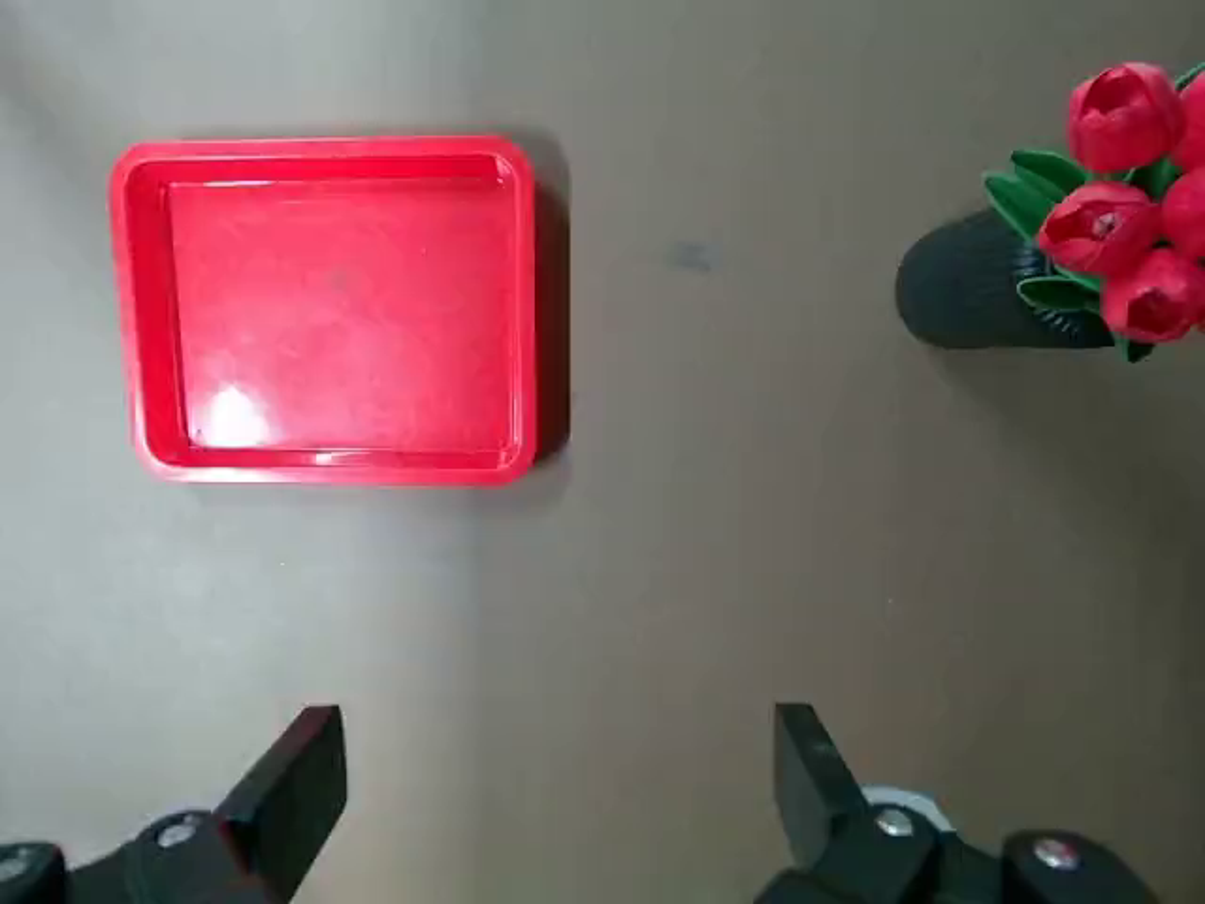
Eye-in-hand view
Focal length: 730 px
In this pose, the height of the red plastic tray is 3 centimeters.
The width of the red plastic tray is 33 centimeters.
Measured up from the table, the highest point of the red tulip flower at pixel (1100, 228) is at 31 centimeters.
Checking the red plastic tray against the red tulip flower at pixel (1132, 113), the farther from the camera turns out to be the red plastic tray.
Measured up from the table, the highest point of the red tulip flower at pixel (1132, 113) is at 31 centimeters.
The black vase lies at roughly 46 centimeters from the camera.
